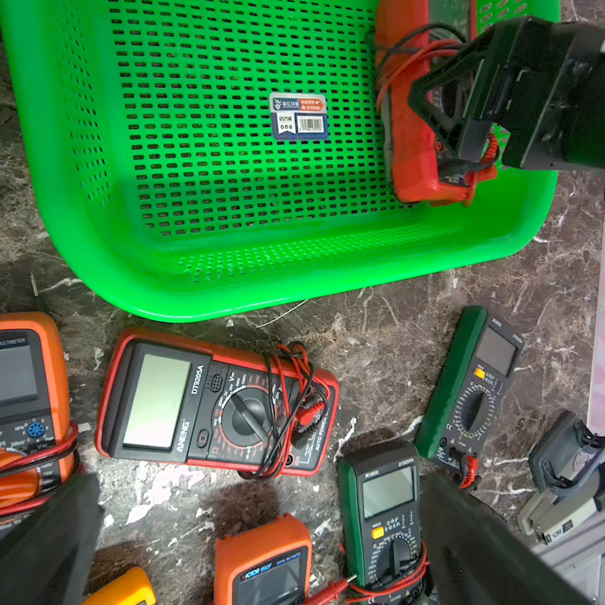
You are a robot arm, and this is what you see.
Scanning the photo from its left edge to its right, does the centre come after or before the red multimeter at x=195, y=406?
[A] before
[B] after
B
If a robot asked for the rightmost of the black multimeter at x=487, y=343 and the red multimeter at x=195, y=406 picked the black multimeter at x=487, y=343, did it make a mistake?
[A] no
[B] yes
A
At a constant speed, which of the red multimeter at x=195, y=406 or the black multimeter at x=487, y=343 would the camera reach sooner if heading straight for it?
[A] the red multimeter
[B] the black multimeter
A
